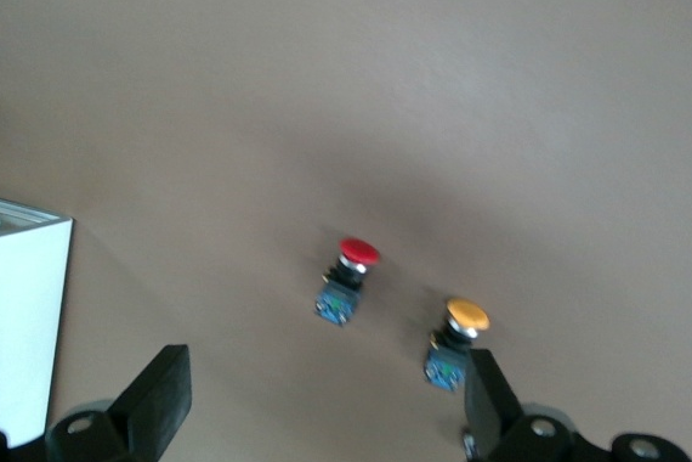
Project the centers of the red button near (356, 251) and the yellow button near (466, 314) onto the image's horizontal axis. Which end of the resulting interval, right or left, comes from the red button near (356, 251)?
Left.

If a vertical line swept across the image from left to right, which would it hit last: the yellow button near (466, 314) or the red button near (356, 251)?
The yellow button.

